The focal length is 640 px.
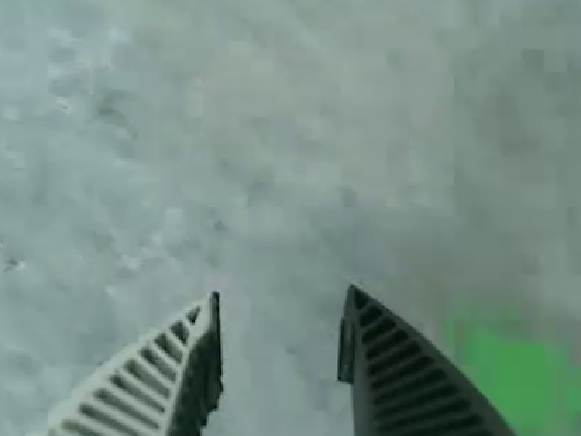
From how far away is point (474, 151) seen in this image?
0.653ft

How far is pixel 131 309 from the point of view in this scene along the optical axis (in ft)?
0.613

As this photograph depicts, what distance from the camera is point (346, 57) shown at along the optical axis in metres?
0.201

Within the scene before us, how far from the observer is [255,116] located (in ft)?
0.644

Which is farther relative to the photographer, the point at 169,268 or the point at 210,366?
the point at 169,268

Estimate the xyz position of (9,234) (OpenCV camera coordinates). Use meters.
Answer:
(-0.082, 0.005, 0.187)

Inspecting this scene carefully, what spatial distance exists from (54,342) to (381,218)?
0.103 metres

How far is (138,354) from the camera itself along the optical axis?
10.7 cm

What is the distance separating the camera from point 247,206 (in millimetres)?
192

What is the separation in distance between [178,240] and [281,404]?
0.188 feet

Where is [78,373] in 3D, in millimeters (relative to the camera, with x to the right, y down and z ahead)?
(-62, 45, 185)

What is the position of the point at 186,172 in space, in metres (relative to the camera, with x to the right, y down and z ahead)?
(-0.031, -0.014, 0.192)

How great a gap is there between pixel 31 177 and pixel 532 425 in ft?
0.547

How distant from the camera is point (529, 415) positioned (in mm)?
192

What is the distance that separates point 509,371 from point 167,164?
12.1cm

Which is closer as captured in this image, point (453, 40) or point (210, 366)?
point (210, 366)

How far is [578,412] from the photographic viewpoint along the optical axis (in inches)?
7.58

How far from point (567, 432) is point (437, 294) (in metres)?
0.057

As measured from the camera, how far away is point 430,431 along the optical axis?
92 mm

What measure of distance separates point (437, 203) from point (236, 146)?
6.4 cm
